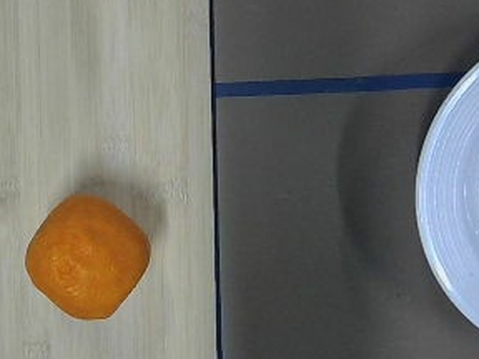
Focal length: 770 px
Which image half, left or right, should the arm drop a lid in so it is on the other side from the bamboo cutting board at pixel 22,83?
right

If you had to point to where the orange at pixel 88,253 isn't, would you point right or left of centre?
right

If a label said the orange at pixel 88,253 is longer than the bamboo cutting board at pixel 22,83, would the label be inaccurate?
yes

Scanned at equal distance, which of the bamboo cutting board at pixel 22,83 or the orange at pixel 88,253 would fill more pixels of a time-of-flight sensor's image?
the bamboo cutting board

